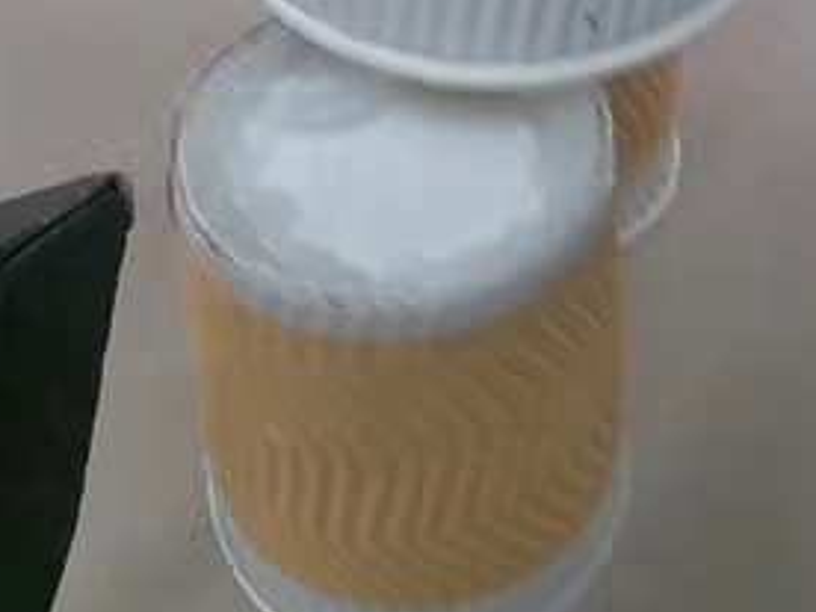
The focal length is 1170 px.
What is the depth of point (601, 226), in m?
0.129
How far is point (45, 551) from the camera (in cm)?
8.1
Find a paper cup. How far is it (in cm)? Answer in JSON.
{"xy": [400, 243], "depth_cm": 12.5}
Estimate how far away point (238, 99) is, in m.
0.139
